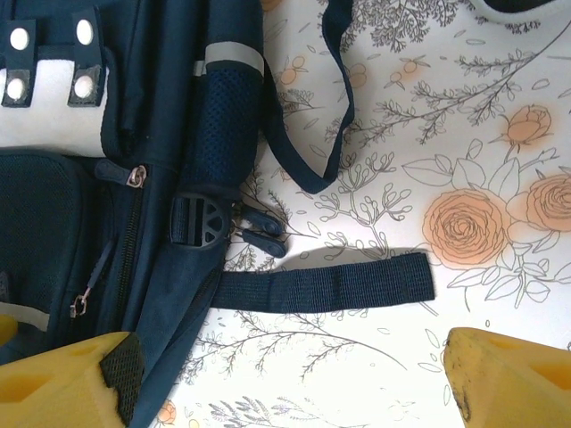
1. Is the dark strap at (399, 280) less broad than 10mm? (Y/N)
N
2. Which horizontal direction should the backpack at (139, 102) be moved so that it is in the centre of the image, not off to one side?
right
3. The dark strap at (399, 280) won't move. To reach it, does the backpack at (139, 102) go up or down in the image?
down
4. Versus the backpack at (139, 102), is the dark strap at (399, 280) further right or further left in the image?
right
